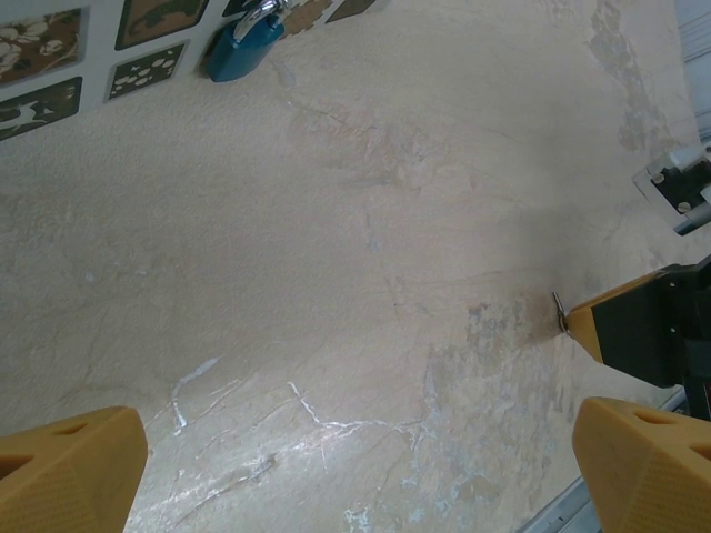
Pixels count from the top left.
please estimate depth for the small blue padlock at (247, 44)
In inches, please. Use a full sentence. The range from the camera to the small blue padlock at (247, 44) is 5.9 in.
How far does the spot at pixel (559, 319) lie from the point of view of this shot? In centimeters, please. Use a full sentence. The estimated depth of the spot at pixel (559, 319) from the camera is 29.9 cm.
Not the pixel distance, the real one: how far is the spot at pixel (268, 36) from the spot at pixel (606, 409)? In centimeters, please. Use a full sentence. The distance separating the spot at pixel (268, 36) and the spot at pixel (606, 409) is roughly 15.2 cm.
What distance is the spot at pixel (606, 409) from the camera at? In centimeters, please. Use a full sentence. The spot at pixel (606, 409) has a depth from the camera of 8.3 cm.
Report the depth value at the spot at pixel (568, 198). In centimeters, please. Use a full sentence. The camera sees the spot at pixel (568, 198) at a depth of 32.5 cm.
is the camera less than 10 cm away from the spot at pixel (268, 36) No
